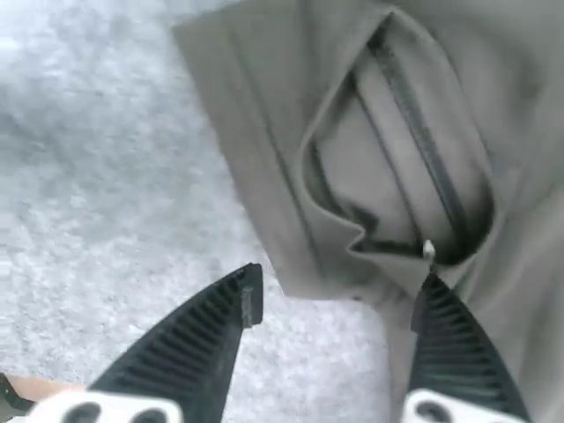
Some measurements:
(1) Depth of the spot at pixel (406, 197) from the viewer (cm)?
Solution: The camera is 14.5 cm from the spot at pixel (406, 197).
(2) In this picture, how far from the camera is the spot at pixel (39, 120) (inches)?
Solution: I'd say 5.6 in.
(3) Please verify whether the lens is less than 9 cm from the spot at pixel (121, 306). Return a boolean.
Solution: false
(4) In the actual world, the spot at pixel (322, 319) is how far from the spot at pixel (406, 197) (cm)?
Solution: About 7.7 cm, straight-line.
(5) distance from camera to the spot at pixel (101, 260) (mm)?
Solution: I'd estimate 175 mm.
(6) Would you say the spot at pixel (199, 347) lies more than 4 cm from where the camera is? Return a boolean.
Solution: true
